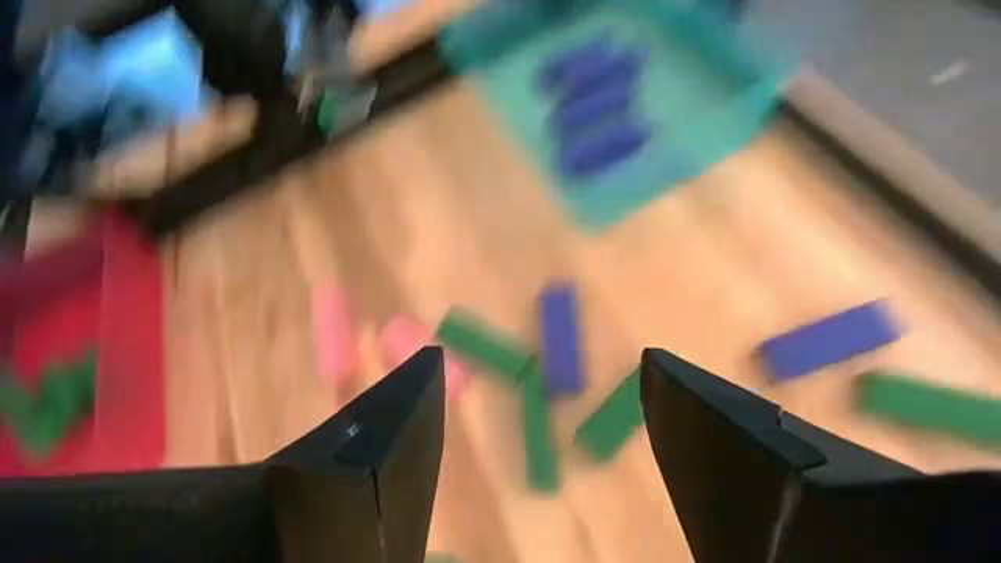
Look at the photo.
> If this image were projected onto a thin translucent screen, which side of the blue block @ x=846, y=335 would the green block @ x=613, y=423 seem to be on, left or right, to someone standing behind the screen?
right
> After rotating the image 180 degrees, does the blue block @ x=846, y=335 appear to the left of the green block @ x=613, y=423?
yes
